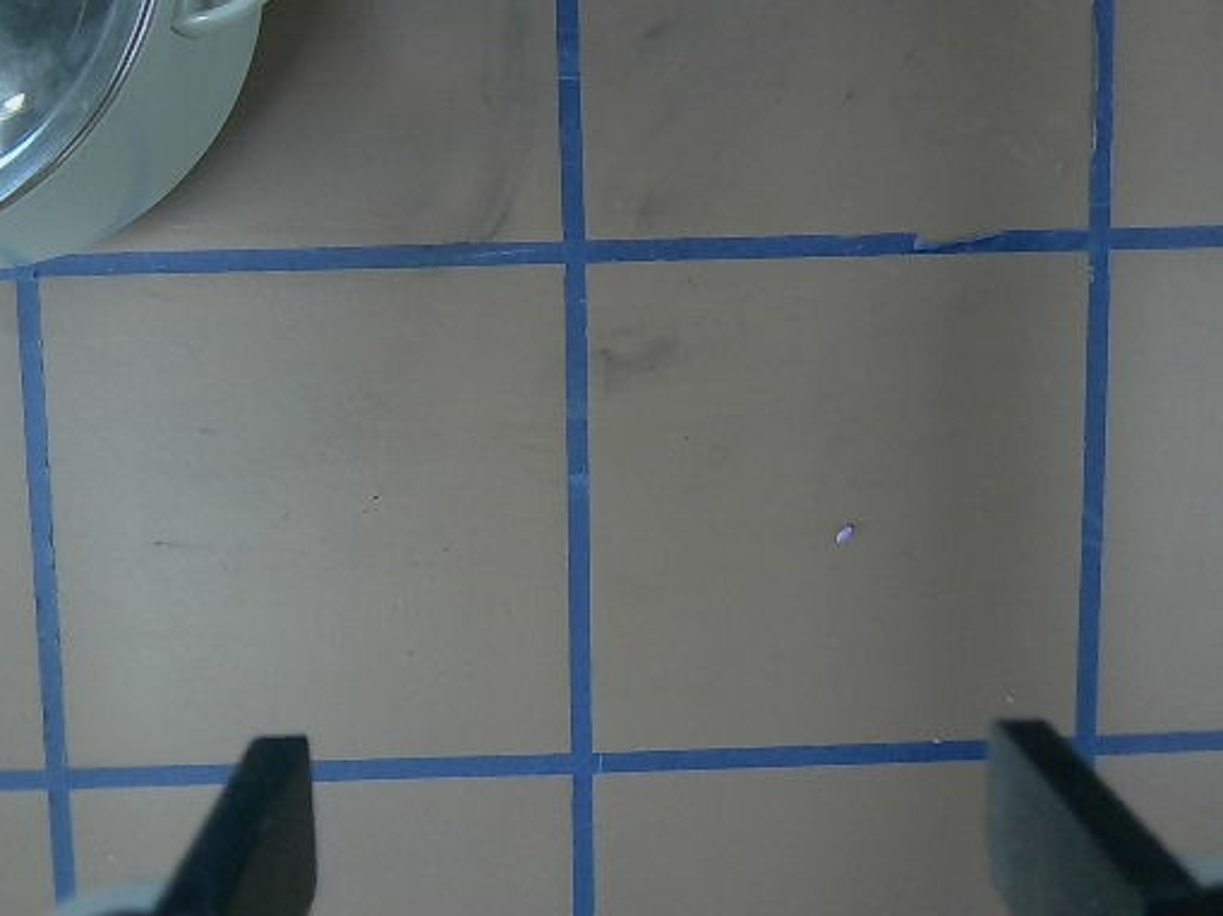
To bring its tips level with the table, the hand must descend 13.5 in.
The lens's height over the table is 19.5 in.
